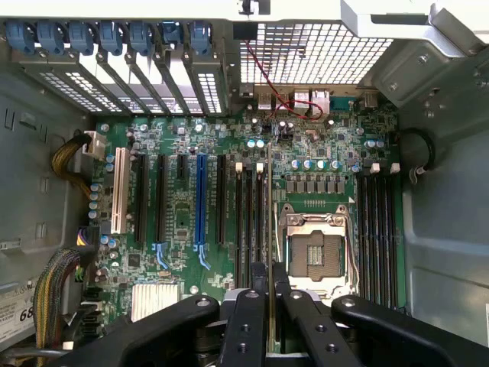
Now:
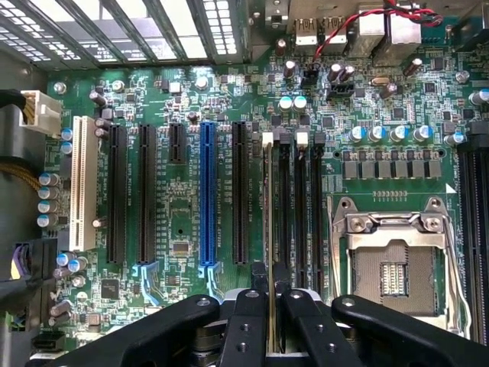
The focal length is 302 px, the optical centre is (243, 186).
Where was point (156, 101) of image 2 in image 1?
[168, 139]
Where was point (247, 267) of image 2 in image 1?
[224, 246]
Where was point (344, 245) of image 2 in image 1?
[285, 233]
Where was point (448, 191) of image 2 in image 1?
[350, 201]
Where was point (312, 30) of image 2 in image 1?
[268, 101]
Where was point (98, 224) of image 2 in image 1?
[130, 217]
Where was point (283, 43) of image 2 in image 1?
[251, 107]
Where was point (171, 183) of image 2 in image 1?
[177, 192]
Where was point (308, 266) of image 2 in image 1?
[262, 246]
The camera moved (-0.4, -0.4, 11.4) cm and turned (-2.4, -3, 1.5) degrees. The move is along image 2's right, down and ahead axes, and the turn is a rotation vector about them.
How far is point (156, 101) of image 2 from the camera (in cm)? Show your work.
Match in image 1: (168, 139)
Lens distortion: small
With the camera's turn undone = (168, 139) rotated by (2.4, 3, -1.5) degrees = (183, 128)
Disparity in x = 183 - 156 = 27 px
Pixels from centre = 183 - 243 = -60 px
Depth = (focal length · move right - pixels from centre · move ahead) / disparity = (302 · (-0.4) - (-60) · 11.4) / 27 = (-120.8 - (-684)) / 27 = 563.2 / 27 = 20.9 cm
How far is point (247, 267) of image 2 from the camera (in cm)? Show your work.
Match in image 1: (224, 246)
Lens distortion: small
With the camera's turn undone = (224, 246) rotated by (2.4, 3, -1.5) degrees = (241, 233)
Disparity in y = 233 - 267 = -34 px
Pixels from centre = 233 - 186 = 47 px
Depth = (focal length · move down - pixels from centre · move ahead) / disparity = (302 · (-0.4) - 47 · 11.4) / (-34) = (-120.8 - 535.8) / (-34) = -656.6 / (-34) = 19.3 cm
